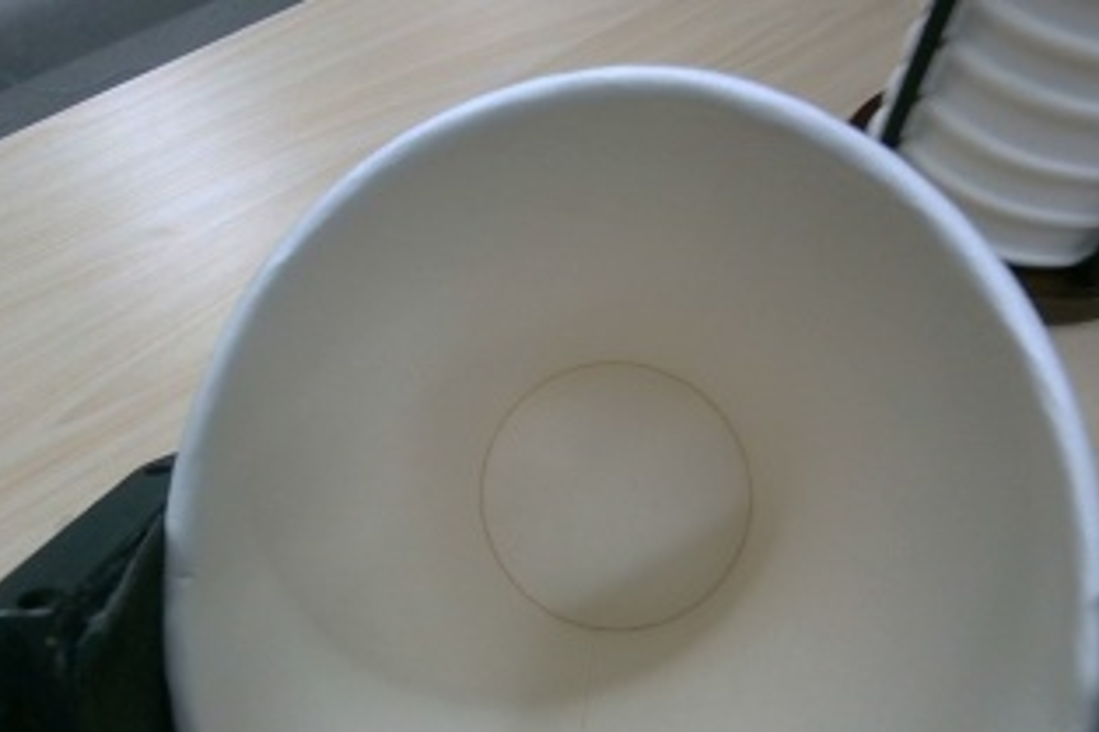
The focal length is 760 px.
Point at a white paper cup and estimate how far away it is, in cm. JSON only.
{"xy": [624, 509], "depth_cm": 12.2}
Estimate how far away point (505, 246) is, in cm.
8.5
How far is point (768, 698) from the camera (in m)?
0.094
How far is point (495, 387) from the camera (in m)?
0.107
